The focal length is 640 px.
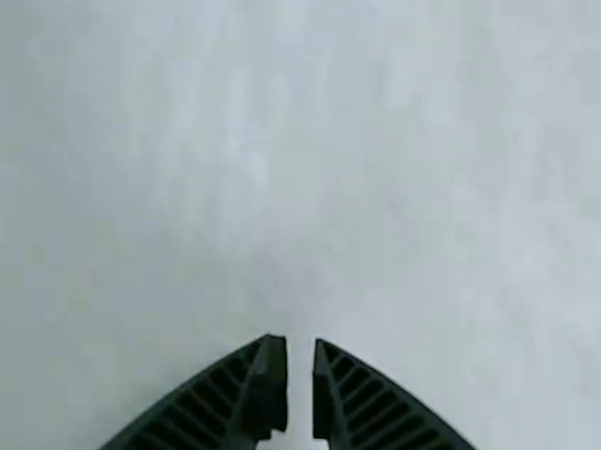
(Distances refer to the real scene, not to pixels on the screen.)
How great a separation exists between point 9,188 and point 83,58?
0.034 meters

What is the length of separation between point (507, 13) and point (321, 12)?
0.126 feet

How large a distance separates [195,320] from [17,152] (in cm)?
5.6

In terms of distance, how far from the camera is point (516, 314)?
0.426 feet

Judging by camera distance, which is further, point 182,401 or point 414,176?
point 414,176

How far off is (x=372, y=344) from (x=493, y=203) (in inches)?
1.52

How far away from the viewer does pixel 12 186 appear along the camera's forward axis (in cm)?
15.0

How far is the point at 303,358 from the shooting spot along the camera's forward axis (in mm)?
136

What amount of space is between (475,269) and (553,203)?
0.067ft

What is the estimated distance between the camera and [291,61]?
5.53 inches

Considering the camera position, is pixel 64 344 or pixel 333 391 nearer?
pixel 333 391

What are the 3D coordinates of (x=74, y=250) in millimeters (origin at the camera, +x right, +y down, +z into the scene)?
(-51, 6, 146)

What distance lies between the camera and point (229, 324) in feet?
0.457

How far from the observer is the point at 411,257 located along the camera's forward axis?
13.4cm

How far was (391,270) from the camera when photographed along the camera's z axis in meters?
0.134

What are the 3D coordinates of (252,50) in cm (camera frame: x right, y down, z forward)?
(-1.0, -3.8, 14.2)

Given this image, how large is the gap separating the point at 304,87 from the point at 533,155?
0.050 meters

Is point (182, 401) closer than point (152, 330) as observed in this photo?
Yes

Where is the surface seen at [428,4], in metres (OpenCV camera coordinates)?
(0.027, -0.046, 0.136)

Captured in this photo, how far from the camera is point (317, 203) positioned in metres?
0.138

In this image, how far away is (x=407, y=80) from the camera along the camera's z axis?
0.136 metres
